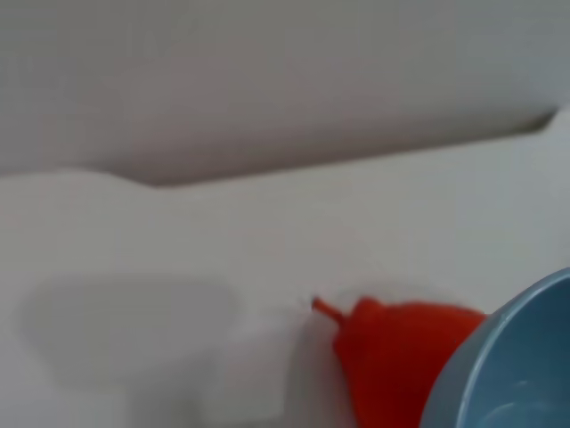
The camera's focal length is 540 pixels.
By my estimate, pixel x=518, y=125 is 45.5 centimeters from the camera.
The camera is separated from pixel x=557, y=228 by 38.2 centimeters.
Pixel x=210, y=209 is at a depth of 31.9 centimeters.
The picture puts pixel x=294, y=195 at a depth of 34.1 centimeters.
